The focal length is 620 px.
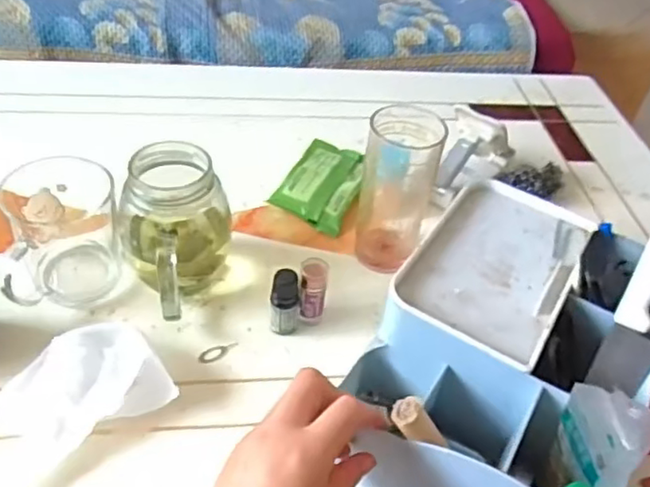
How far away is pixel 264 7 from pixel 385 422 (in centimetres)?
103.9

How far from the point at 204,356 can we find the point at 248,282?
0.298 ft

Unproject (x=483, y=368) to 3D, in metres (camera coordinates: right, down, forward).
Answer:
(0.104, 0.082, 0.409)

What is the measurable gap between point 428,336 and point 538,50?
3.316 feet

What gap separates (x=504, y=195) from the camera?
52.7cm

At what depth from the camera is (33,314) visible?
1.709ft

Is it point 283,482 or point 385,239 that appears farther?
point 385,239

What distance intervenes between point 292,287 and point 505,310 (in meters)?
0.168

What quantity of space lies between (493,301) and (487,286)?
0.52 inches

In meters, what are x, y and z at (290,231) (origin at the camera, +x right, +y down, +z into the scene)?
(-0.035, -0.012, 0.631)

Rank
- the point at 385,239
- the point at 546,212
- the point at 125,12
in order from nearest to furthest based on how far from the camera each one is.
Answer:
the point at 546,212 → the point at 385,239 → the point at 125,12

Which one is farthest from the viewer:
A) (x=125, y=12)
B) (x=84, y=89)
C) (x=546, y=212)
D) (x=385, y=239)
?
(x=125, y=12)

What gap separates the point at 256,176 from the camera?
2.262ft

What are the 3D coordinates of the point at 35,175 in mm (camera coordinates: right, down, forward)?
(-246, -58, 531)

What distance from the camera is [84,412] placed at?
1.463ft

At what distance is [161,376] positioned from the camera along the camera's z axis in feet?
1.511

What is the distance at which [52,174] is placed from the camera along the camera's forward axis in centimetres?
53.7

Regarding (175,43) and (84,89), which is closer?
(84,89)

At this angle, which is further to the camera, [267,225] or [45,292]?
[267,225]

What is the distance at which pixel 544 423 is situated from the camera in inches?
15.69

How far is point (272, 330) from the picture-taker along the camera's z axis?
1.768 ft

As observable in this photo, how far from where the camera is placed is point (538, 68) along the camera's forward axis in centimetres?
126.9

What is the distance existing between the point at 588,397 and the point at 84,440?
334mm
